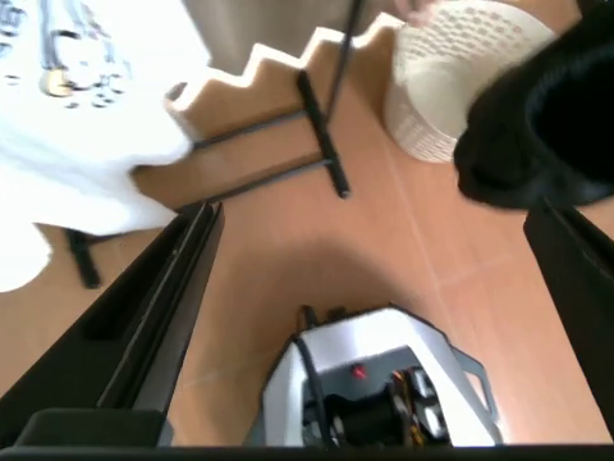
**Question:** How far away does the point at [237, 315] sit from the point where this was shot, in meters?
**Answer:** 1.21m

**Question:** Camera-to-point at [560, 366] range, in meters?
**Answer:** 1.22m

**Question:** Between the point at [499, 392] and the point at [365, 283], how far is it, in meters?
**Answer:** 0.52m

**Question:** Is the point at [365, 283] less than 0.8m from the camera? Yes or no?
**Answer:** no

